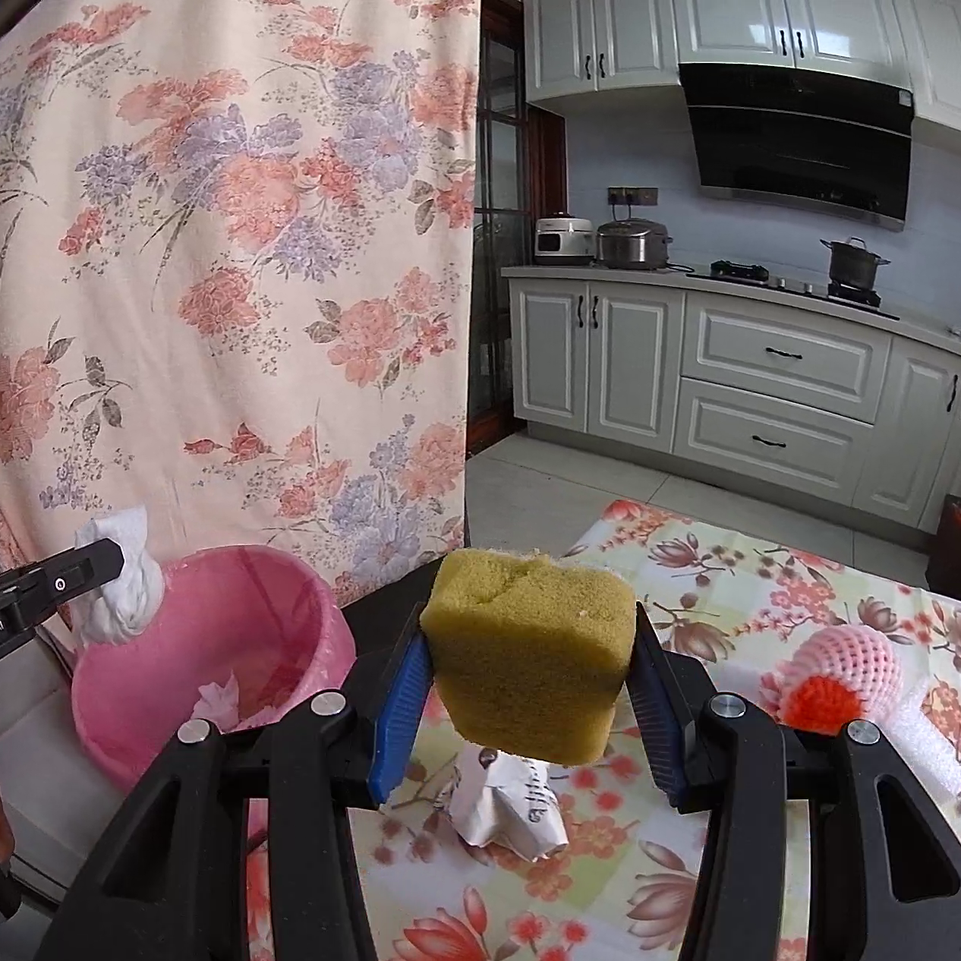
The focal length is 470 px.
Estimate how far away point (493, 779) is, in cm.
21.6
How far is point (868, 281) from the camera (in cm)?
122.4
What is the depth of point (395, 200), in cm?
48.2
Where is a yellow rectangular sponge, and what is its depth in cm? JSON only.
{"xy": [530, 653], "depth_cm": 9.7}
